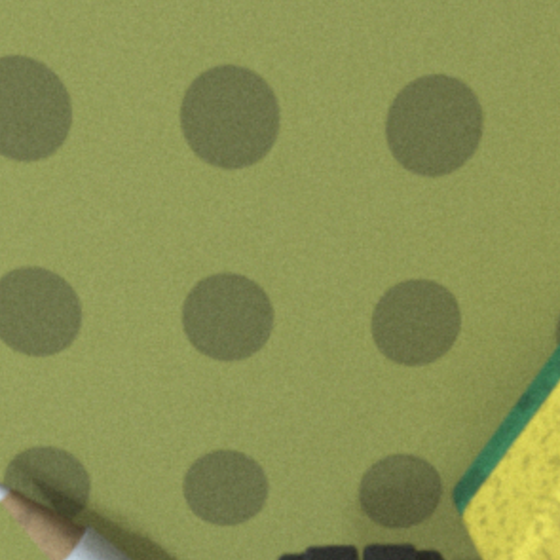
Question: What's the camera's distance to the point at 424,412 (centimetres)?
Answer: 11.4 cm.

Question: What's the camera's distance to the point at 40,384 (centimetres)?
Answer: 11.2 cm.

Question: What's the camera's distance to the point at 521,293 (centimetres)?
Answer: 11.0 cm.

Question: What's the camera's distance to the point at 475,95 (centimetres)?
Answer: 10.5 cm.

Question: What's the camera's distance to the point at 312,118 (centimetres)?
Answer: 10.5 cm.

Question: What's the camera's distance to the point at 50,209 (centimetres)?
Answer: 10.7 cm.

